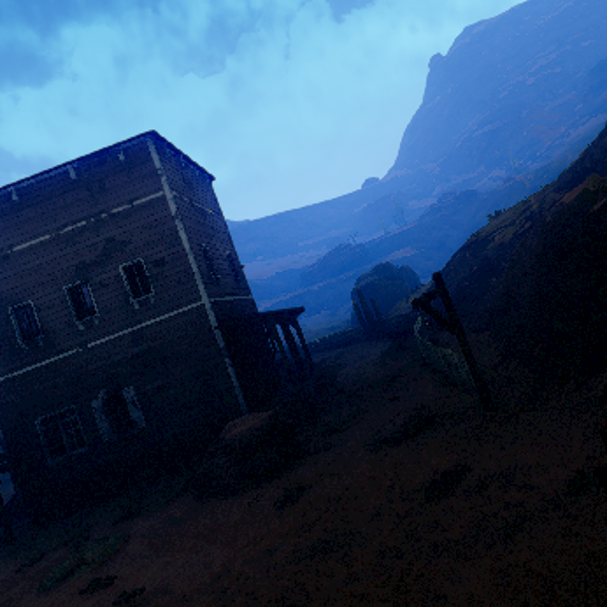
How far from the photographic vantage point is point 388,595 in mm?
7174

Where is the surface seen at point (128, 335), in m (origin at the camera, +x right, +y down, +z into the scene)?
(-5.81, 0.97, 19.56)

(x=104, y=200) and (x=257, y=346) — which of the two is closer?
(x=104, y=200)

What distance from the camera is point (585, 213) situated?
1268 cm

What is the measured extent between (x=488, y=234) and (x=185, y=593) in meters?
27.5

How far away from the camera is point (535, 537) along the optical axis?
23.1ft

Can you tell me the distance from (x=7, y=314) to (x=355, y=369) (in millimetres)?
13823

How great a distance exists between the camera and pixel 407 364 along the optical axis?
21650mm

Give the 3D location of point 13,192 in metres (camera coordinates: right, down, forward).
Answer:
(-9.94, -3.94, 19.67)

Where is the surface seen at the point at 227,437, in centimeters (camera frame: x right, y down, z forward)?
(-192, 336, 1518)

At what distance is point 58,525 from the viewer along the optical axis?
18848 millimetres

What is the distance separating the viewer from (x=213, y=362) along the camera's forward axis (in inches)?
760

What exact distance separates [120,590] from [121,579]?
0.57m

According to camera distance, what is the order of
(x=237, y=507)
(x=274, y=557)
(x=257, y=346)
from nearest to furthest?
(x=274, y=557) < (x=237, y=507) < (x=257, y=346)

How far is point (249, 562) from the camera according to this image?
9.87m

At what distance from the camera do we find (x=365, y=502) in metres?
10.2

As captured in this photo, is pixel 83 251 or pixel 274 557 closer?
pixel 274 557

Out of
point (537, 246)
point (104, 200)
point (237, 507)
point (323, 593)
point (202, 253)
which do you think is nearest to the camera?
point (323, 593)

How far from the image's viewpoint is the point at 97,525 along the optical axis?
16.7m

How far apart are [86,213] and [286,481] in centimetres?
1178

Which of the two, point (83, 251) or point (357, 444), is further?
point (83, 251)

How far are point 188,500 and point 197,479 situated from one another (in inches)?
21.7

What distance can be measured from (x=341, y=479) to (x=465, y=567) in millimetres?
5105
